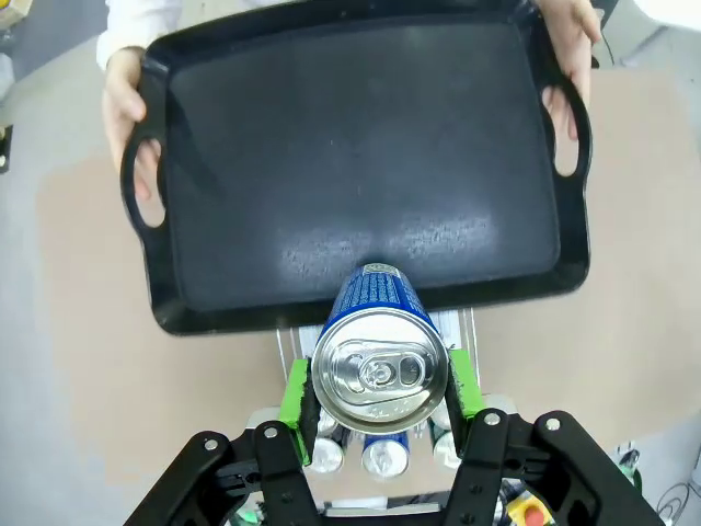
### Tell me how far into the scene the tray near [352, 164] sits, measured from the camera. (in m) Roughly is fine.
0.33

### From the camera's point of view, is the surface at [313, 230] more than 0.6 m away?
no

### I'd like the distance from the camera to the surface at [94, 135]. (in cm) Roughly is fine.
147

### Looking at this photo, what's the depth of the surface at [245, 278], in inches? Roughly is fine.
14

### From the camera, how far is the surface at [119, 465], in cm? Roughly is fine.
58

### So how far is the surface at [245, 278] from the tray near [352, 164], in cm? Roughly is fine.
14

